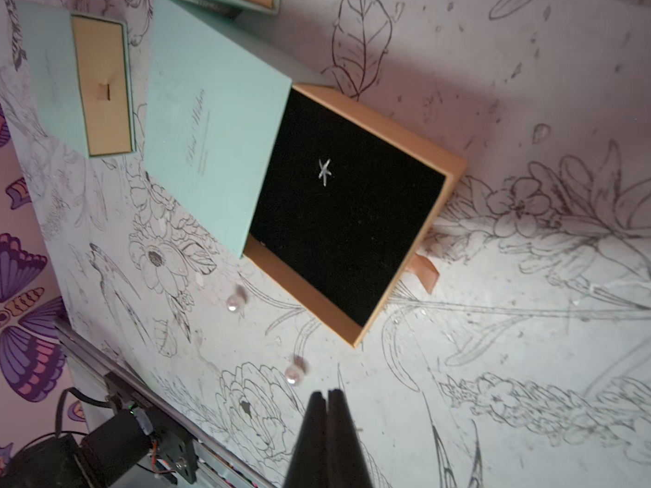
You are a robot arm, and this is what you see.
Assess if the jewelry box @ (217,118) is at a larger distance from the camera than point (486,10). Yes.
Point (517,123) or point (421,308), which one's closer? When point (421,308) and point (517,123) are compared by distance to the camera, the closer is point (517,123).
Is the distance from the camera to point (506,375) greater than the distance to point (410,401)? No.
